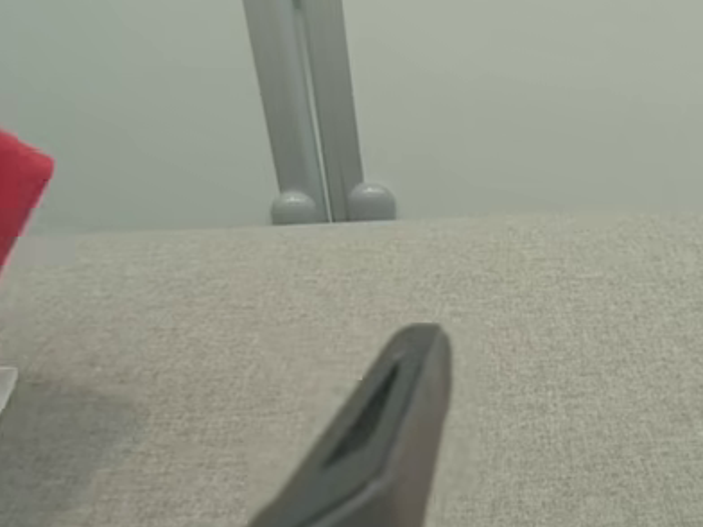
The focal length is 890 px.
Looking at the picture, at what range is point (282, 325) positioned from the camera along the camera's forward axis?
1.208 feet

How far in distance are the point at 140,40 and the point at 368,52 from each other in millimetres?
147

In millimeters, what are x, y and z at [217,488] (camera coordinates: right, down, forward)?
(-39, 69, 287)

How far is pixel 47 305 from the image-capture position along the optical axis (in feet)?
1.326

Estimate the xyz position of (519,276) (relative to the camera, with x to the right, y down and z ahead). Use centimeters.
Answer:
(7.2, 0.6, 38.2)

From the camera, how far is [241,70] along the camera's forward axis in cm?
64.4

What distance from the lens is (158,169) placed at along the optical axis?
26.82 inches

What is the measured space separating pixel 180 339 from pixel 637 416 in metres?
0.178

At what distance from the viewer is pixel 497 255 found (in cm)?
40.2

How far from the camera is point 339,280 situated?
15.62 inches

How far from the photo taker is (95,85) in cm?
65.9

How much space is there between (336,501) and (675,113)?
633 mm

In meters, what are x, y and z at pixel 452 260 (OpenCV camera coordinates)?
(0.045, -0.001, 0.402)

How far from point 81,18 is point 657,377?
0.478 metres

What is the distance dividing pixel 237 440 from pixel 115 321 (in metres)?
0.102

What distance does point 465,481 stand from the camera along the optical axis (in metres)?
0.275

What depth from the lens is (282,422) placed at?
12.28 inches
